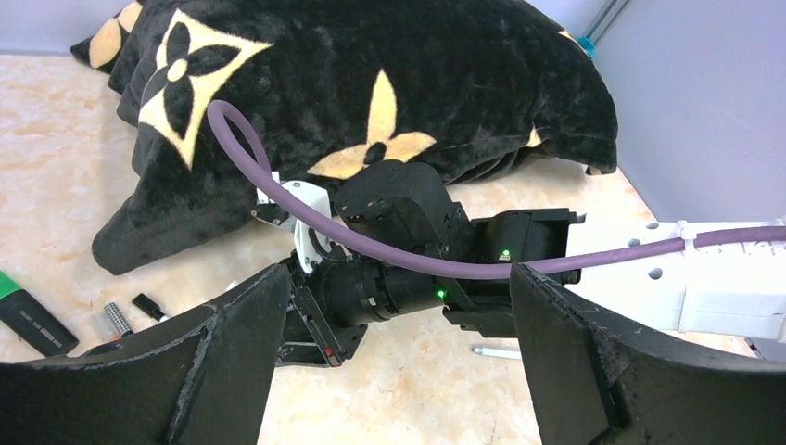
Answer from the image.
Pushing the green cap @ (9, 286) over toward the white pen @ (484, 351): right or left, camera view?
[1] right
[2] left
[1]
Shifting the white pen @ (484, 351) which way, right or left in the camera view, would widen the horizontal gap between it and the green cap @ (9, 286)?
[1] left
[2] right
[2]
